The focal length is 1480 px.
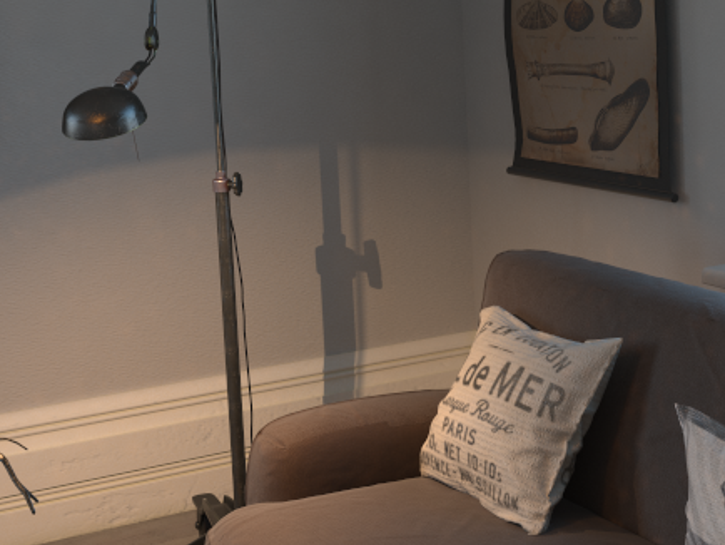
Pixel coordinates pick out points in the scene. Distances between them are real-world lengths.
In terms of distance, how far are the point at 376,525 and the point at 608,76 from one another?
148 centimetres

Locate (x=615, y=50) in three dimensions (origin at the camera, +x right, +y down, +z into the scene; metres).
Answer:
(0.64, -0.56, 3.68)

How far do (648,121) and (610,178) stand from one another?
0.78ft

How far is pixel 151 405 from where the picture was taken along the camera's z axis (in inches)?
166

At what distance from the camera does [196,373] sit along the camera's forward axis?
14.0 ft

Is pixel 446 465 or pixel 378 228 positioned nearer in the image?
pixel 446 465

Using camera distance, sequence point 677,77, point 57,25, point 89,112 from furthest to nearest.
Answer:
1. point 57,25
2. point 677,77
3. point 89,112

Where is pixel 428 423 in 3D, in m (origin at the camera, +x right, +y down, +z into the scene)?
(0.14, 0.32, 3.15)

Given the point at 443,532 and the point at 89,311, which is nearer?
the point at 443,532

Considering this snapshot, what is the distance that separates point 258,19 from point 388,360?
1.08 meters

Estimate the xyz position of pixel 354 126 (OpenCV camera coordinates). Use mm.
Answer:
(-22, -429, 4358)

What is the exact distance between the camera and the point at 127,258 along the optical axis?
4.13 metres

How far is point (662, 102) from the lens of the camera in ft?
11.6

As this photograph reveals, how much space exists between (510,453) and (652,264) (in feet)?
3.67

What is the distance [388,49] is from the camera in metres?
4.36

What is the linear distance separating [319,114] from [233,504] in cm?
117

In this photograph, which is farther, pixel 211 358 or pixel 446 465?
pixel 211 358

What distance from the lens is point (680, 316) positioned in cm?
268

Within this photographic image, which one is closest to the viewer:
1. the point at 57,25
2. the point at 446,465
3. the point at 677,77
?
the point at 446,465

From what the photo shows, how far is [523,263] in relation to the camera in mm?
3204

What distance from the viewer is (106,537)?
13.5 ft

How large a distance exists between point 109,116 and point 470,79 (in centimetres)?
198

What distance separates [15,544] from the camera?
4.08m
